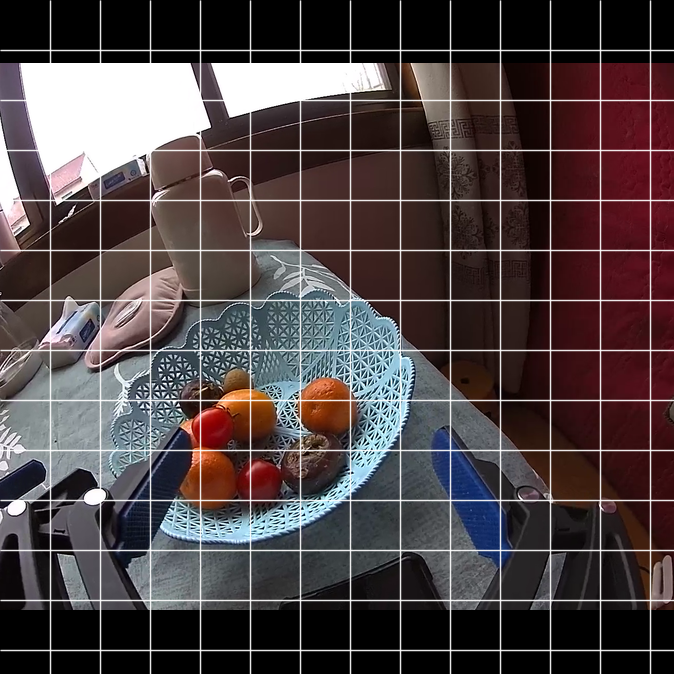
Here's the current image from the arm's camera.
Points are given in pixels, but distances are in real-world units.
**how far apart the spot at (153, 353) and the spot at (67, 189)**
about 658mm

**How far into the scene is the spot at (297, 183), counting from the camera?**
about 668mm

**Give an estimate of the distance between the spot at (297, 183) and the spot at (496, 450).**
about 676mm

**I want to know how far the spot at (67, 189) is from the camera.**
about 536mm

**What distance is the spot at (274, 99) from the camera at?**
about 650mm

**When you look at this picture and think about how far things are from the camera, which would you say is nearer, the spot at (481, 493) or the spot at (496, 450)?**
the spot at (481, 493)

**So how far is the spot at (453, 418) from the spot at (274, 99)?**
about 848mm

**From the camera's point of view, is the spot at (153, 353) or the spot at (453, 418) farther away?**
the spot at (153, 353)

